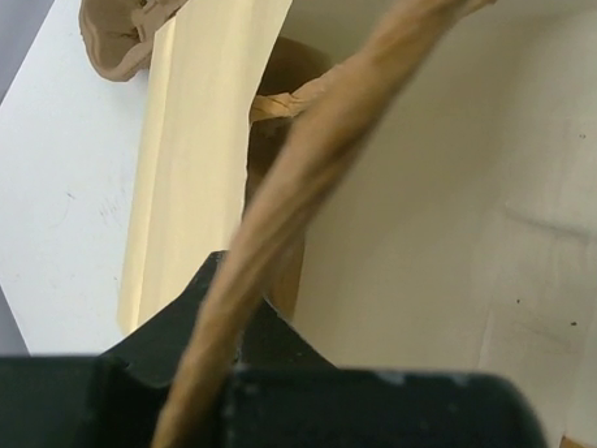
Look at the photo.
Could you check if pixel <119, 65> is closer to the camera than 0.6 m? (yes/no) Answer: Yes
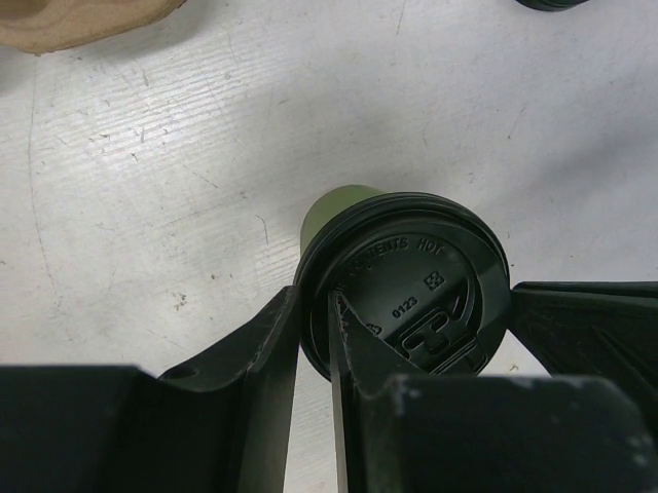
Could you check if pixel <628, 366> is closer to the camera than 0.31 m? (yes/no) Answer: Yes
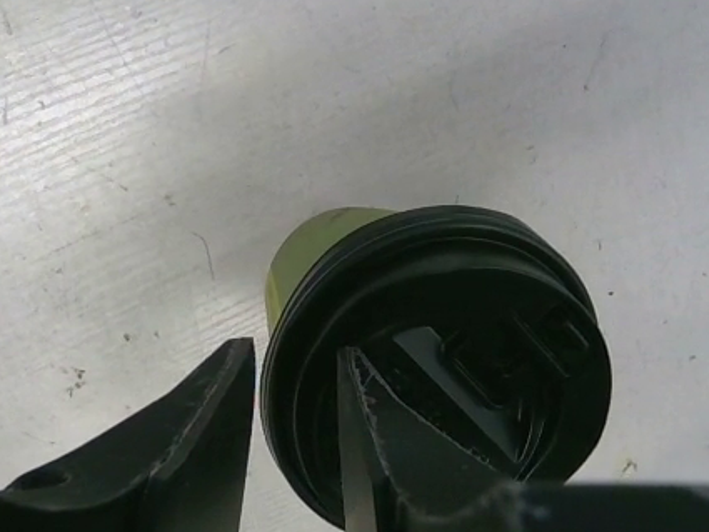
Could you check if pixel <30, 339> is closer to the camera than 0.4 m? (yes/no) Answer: Yes
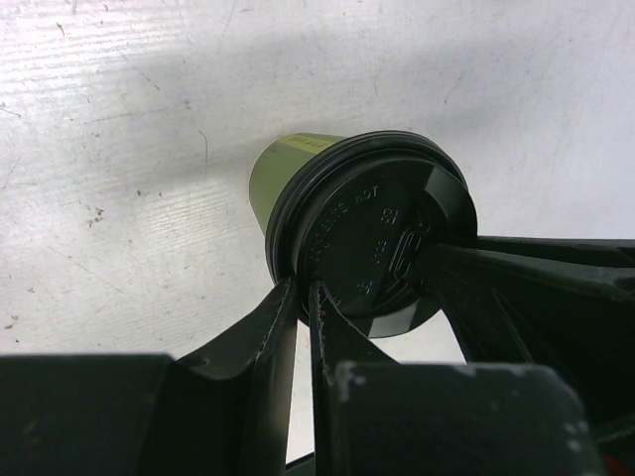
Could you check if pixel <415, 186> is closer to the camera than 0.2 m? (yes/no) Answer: Yes
